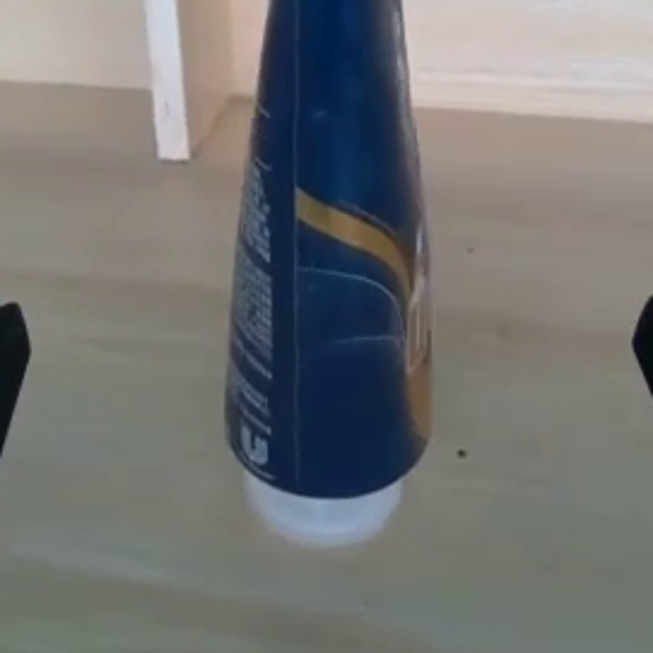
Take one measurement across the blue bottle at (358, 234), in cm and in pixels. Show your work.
Physical span ~ 3.8 cm
Opposite edges: (239, 234), (425, 234)
Span in the image = 425 - 239 = 186 px
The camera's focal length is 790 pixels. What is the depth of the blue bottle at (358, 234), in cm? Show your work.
Depth = focal length * physical span / span in the image = 790 * 3.8 / 186 = 16.1 cm
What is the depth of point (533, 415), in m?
0.261
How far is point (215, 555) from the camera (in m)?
0.222
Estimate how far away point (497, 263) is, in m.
0.330
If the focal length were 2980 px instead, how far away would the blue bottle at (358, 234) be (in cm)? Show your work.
Depth = focal length * physical span / span in the image = 2980 * 3.8 / 186 = 60.9 cm
